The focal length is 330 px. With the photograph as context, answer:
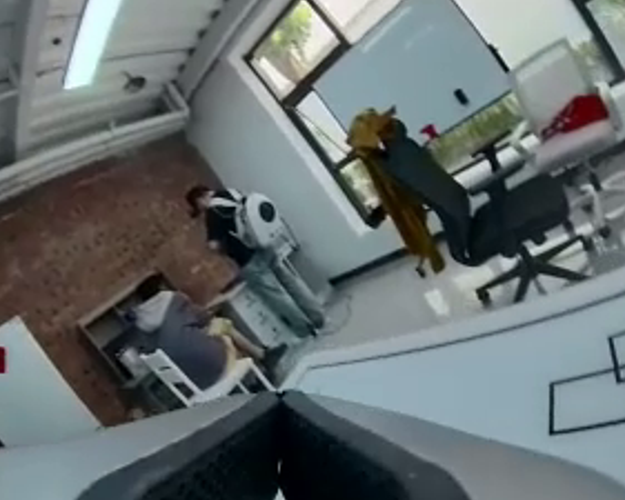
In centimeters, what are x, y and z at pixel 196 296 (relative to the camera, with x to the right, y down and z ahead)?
(-110.3, 46.0, 309.5)

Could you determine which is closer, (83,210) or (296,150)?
(83,210)

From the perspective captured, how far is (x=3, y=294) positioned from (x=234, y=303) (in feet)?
6.120

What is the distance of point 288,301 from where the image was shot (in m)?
2.932

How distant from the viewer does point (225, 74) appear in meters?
3.088

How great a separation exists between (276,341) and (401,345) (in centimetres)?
253.3

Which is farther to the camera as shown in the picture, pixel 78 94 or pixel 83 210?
pixel 83 210

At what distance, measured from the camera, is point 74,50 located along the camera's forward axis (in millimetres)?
1432

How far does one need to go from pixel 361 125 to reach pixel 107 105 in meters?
2.651

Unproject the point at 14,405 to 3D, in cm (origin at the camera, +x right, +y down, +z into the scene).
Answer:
(-159.7, 89.0, 134.9)

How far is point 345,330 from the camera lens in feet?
9.006

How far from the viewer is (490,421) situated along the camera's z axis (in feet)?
1.158

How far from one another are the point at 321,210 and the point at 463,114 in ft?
5.513

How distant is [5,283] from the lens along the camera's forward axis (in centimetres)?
195.0

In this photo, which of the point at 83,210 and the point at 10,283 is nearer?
the point at 10,283

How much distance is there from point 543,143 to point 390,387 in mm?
1922

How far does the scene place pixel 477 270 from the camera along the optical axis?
2.183 m

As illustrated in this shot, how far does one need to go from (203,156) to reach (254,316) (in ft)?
6.798

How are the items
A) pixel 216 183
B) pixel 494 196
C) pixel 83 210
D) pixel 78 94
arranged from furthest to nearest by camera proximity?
pixel 216 183, pixel 83 210, pixel 78 94, pixel 494 196

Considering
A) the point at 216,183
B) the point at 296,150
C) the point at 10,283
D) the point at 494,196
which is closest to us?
the point at 494,196

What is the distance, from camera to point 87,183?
8.815 ft

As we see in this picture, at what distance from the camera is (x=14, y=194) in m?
2.170

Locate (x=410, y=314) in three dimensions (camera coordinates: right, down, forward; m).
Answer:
(0.680, 0.449, 2.300)
